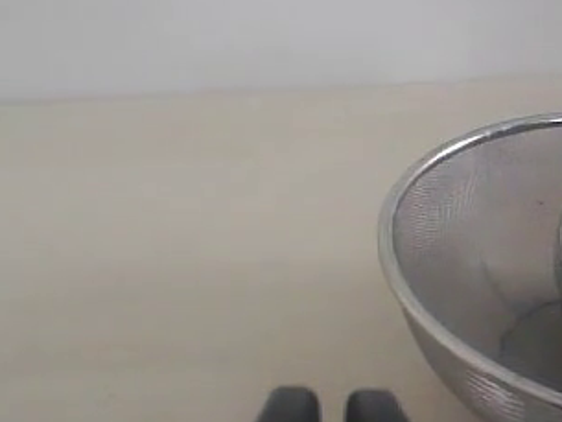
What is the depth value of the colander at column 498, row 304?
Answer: 43.2 cm
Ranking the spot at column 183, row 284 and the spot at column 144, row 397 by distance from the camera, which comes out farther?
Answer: the spot at column 183, row 284
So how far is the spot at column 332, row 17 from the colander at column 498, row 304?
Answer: 31.8 cm
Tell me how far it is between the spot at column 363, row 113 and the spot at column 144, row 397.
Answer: 32.0 cm
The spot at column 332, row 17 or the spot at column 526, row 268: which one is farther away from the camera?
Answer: the spot at column 332, row 17
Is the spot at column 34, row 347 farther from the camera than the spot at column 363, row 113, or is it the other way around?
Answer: the spot at column 363, row 113
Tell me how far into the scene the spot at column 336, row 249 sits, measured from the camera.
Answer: 50.6 cm
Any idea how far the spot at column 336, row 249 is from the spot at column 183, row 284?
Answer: 8.7 cm
